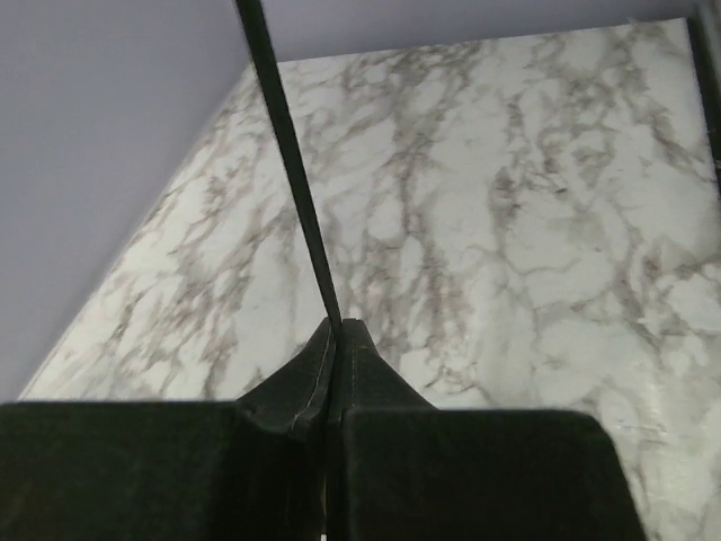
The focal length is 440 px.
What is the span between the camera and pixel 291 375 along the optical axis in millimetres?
93

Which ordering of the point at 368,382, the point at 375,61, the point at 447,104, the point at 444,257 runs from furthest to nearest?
the point at 375,61 > the point at 447,104 > the point at 444,257 > the point at 368,382

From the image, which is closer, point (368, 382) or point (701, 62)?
point (368, 382)

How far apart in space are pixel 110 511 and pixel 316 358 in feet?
0.243

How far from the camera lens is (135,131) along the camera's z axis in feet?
2.108

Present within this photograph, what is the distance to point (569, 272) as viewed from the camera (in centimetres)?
42.3

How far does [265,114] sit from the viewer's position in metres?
0.739

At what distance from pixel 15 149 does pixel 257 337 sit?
0.354 meters

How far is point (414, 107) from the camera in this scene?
0.642m

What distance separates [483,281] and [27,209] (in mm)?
529

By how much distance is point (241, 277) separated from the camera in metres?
0.532

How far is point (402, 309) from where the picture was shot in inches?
17.62

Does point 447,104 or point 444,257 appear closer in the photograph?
point 444,257

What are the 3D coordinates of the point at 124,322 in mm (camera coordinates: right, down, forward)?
(-294, 58, 539)

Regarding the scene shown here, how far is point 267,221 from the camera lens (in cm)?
58.0

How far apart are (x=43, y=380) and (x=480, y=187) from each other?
1.855ft

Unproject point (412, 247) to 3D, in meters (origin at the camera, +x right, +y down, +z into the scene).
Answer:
(0.055, -0.032, 0.491)
